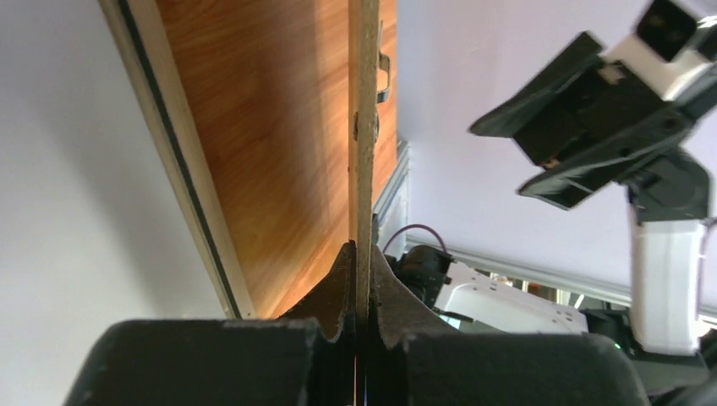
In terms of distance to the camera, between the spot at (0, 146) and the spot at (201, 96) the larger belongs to the spot at (201, 96).
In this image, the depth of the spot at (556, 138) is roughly 310 mm.
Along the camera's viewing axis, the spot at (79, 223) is 184 mm out.
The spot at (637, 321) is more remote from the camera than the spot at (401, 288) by 332 mm.
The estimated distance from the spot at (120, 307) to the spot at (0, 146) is 108 mm.
